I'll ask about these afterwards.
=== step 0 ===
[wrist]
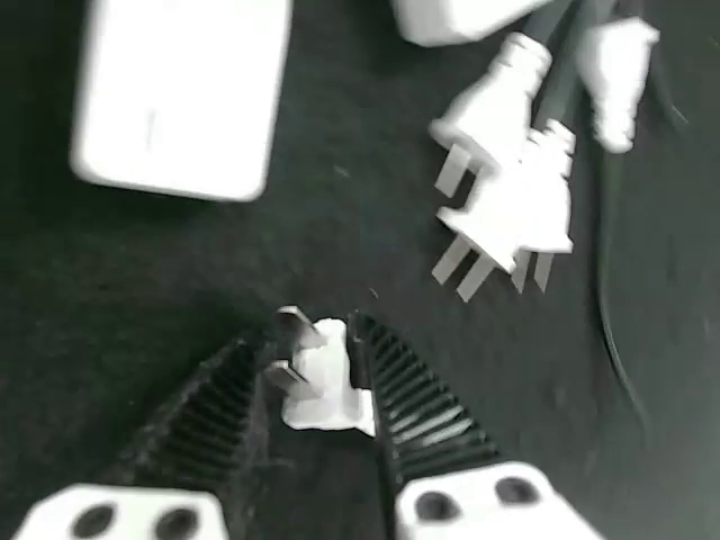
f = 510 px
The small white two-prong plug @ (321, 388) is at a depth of 121 millimeters.
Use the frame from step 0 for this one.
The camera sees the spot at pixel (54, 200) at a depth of 98 millimeters.
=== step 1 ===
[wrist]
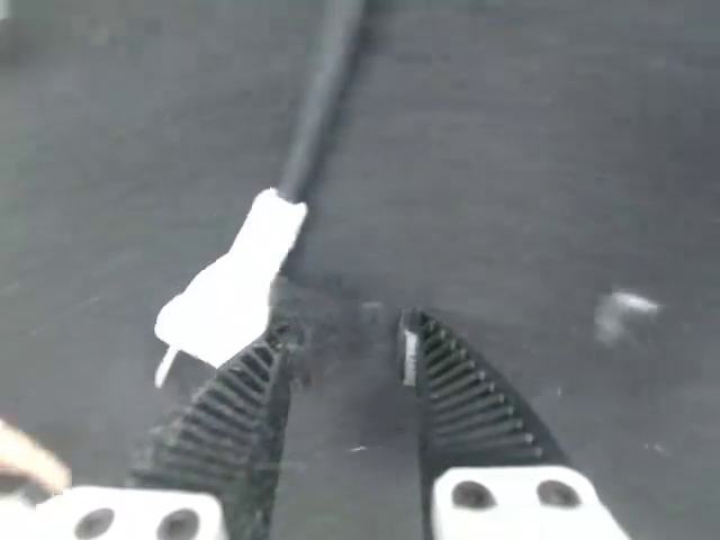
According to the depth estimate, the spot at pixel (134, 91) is 97 millimeters from the camera.
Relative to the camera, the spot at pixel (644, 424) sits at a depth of 132 millimeters.
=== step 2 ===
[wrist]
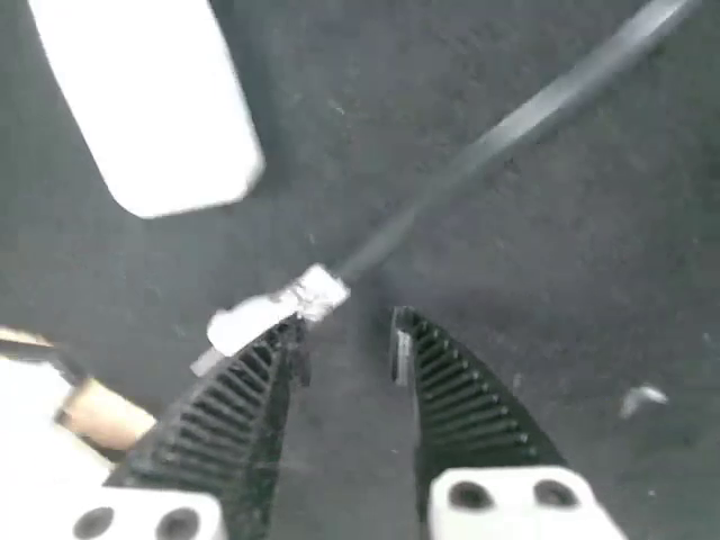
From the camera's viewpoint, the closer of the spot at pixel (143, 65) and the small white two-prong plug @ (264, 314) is the spot at pixel (143, 65).
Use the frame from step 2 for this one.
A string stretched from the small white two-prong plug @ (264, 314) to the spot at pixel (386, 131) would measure 64 millimeters.
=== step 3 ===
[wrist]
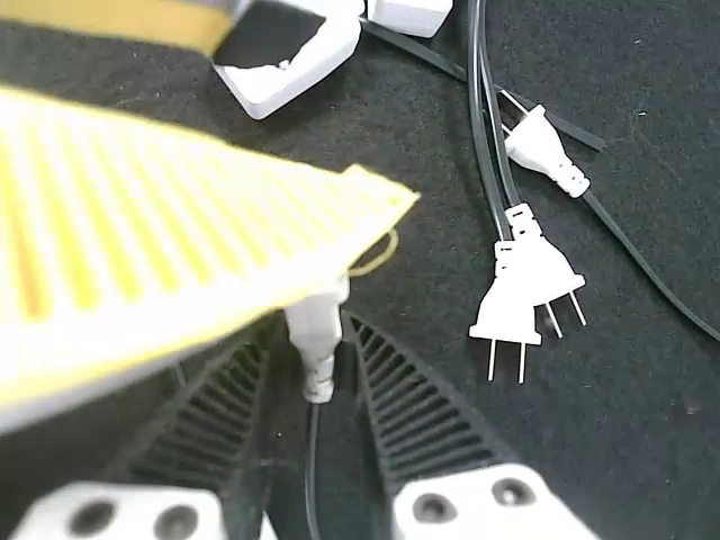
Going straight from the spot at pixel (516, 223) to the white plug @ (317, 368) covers 114 millimeters.
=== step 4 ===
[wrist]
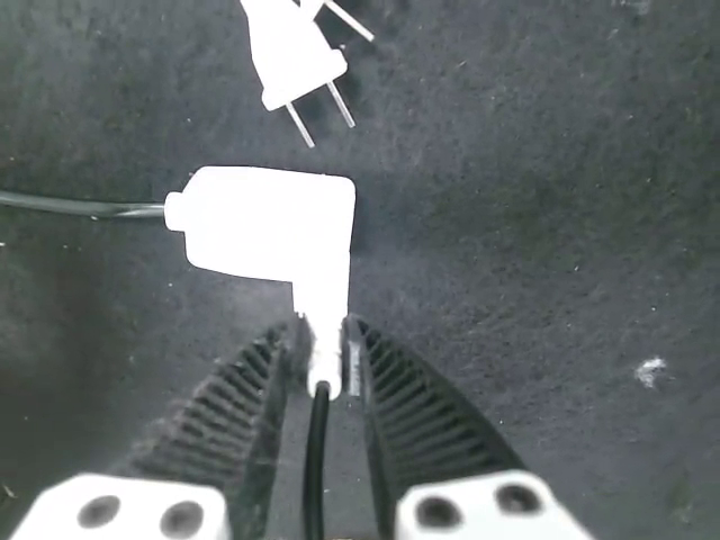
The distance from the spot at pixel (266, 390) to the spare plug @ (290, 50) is 83 millimeters.
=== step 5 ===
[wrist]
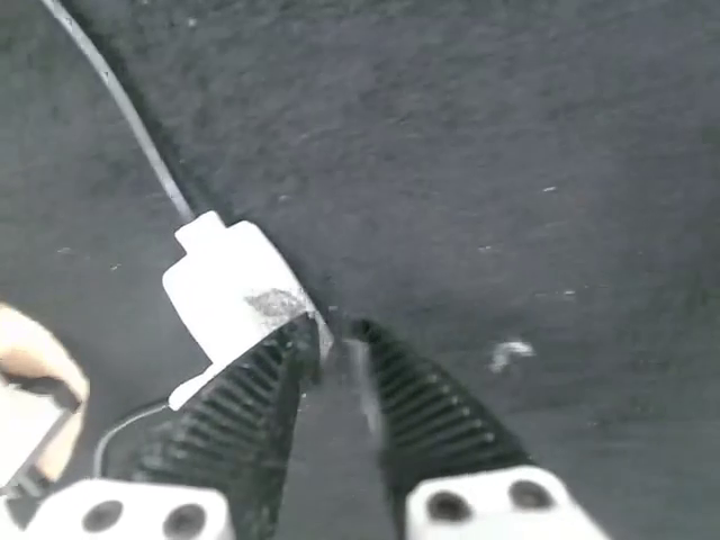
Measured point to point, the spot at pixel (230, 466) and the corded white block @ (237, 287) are 70 millimeters apart.
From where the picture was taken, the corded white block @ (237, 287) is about 149 millimeters away.
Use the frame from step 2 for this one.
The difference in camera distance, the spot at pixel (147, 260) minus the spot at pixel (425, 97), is 29 millimeters.
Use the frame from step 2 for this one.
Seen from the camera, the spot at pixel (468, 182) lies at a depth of 129 millimeters.
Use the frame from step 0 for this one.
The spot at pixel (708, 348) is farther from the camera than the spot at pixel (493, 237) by 139 millimeters.
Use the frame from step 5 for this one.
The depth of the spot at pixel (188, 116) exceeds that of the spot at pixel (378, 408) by 36 millimeters.
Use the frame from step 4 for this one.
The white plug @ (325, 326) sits 142 millimeters from the camera.
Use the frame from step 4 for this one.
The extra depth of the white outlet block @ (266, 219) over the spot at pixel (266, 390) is 40 millimeters.
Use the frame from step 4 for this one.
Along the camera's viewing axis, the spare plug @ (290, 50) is 128 millimeters out.
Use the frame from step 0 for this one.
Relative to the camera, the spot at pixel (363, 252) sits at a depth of 142 millimeters.
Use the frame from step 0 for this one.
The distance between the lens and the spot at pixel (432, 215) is 154 millimeters.
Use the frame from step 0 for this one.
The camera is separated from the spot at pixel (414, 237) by 152 millimeters.
